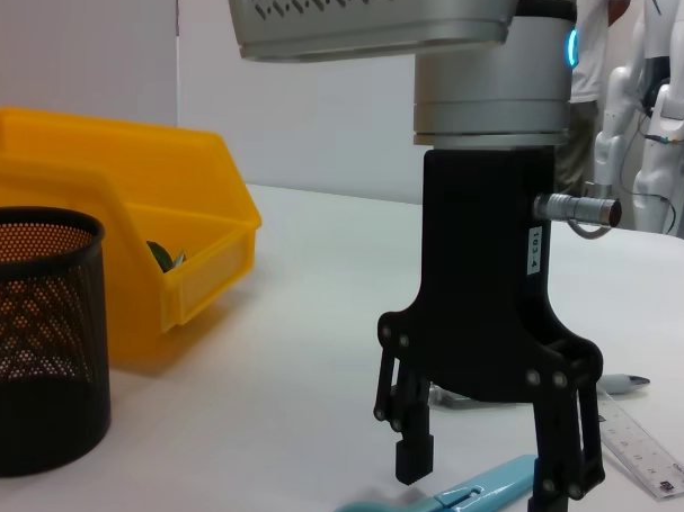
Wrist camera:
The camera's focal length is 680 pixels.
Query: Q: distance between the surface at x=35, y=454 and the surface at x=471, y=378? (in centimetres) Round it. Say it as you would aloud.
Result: Twenty centimetres.
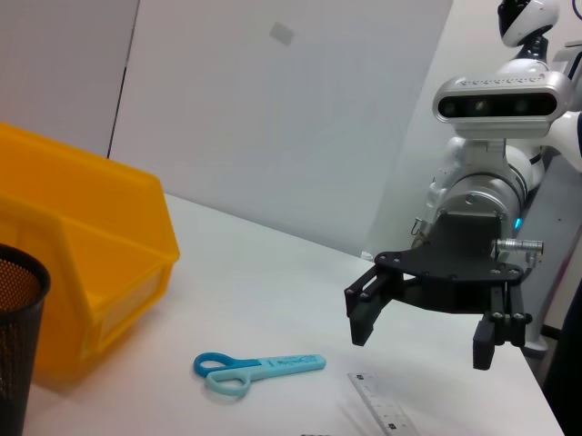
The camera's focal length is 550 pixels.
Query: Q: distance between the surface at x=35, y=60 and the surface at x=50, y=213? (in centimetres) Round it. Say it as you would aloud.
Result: Forty-nine centimetres.
